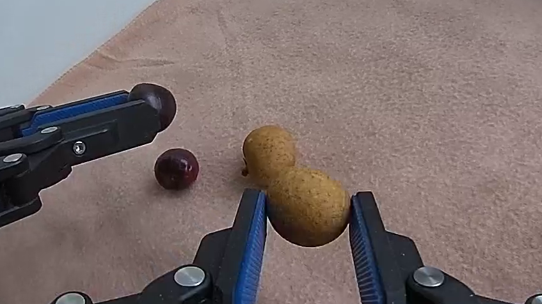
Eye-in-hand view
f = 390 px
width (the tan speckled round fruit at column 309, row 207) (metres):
0.024
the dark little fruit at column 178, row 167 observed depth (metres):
0.198
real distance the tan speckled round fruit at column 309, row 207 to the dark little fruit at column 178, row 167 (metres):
0.112
